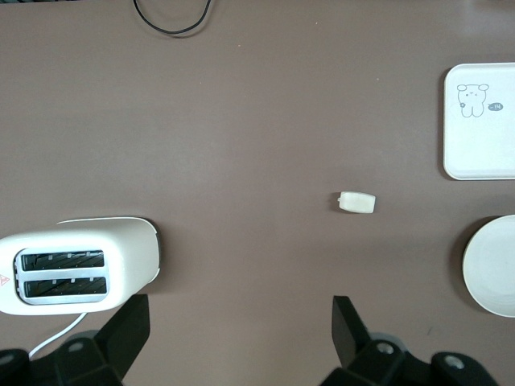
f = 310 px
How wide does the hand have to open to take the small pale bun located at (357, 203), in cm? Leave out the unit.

3.7

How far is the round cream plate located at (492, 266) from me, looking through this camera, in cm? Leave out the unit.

61.4

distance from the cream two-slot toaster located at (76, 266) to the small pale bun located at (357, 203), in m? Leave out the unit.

0.495

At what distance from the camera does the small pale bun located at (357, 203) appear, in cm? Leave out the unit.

57.5

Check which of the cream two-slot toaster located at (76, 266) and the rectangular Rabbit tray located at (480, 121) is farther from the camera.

rectangular Rabbit tray

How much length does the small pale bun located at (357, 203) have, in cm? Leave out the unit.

7.0

